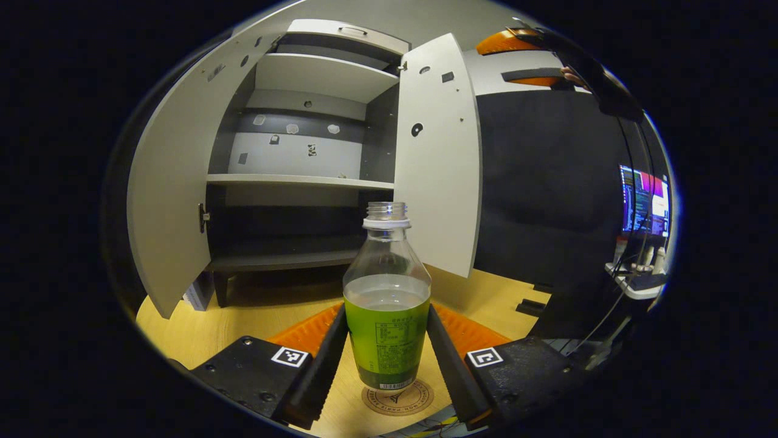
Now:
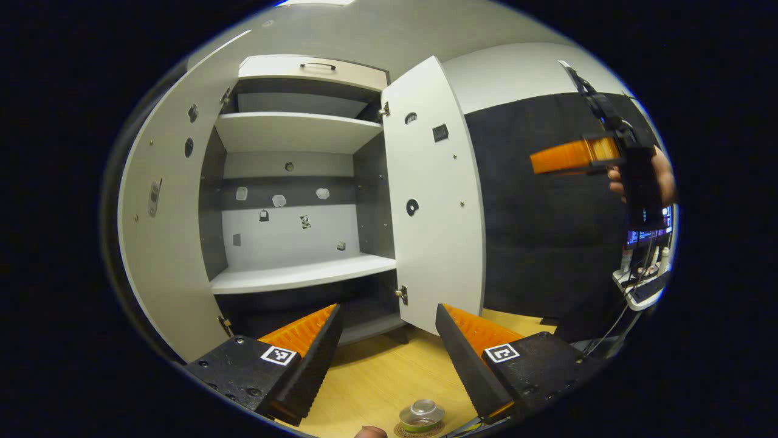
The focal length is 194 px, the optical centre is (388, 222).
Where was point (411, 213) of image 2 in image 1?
[415, 134]
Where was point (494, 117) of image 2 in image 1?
[504, 102]
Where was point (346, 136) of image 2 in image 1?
[365, 84]
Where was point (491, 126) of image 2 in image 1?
[500, 111]
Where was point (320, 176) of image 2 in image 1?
[335, 115]
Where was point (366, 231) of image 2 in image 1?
[368, 166]
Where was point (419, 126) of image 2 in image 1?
[431, 74]
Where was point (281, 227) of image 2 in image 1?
[288, 152]
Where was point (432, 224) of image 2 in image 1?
[433, 145]
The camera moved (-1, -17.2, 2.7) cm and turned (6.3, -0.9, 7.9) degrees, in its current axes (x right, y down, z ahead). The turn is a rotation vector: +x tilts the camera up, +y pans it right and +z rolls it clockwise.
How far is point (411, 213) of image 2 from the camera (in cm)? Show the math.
Same point in image 1: (415, 134)
Lens distortion: too large to triangulate
Depth by eye ≈ 42.6 cm
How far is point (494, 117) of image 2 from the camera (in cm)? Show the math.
Same point in image 1: (504, 102)
Lens distortion: too large to triangulate
Depth by eye ≈ 105.1 cm
